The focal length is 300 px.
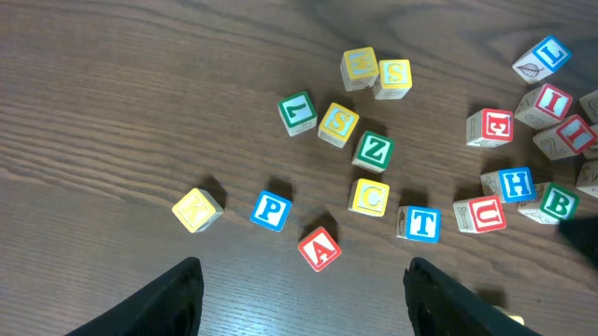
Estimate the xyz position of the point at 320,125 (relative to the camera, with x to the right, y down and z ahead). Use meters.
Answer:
(0.019, -0.041, 0.291)

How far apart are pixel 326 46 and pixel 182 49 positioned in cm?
16.0

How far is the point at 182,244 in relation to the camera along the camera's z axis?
0.302 metres

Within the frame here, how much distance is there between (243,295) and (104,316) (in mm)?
253

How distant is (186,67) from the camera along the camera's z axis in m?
0.332

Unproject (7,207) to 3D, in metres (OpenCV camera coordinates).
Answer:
(-0.301, 0.040, 0.307)

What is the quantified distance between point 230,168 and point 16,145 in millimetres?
230

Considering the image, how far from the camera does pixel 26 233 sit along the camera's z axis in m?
0.303

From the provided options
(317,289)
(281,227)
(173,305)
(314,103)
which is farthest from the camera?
(314,103)

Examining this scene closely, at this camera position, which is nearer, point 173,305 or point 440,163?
point 173,305

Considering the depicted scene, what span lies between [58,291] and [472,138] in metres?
0.440

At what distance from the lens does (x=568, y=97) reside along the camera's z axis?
0.295 meters

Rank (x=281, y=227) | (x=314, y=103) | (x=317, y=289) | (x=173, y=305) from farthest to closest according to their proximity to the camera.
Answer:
(x=314, y=103) → (x=317, y=289) → (x=281, y=227) → (x=173, y=305)

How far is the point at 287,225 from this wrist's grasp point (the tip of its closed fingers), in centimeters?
21.2

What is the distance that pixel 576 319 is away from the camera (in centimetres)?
29.2

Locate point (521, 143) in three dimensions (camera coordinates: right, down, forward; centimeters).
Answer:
(23.4, -2.7, 31.9)

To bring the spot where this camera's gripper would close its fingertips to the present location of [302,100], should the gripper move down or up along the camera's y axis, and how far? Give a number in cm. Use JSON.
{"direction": "up", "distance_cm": 9.9}

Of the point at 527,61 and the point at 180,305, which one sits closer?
the point at 180,305

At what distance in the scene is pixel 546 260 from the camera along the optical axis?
30.0 cm

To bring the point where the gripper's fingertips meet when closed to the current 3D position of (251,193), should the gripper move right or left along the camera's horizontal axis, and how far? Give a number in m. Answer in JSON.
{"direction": "left", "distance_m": 0.049}

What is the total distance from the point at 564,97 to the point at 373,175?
7.91 inches

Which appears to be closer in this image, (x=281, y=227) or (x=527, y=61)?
(x=281, y=227)

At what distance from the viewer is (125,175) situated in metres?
0.313

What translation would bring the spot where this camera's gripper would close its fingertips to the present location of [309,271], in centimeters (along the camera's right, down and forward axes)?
(0.9, 6.7, 20.3)

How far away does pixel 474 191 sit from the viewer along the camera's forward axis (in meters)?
0.311

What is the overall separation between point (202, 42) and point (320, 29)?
0.434 feet

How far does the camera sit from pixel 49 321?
0.290m
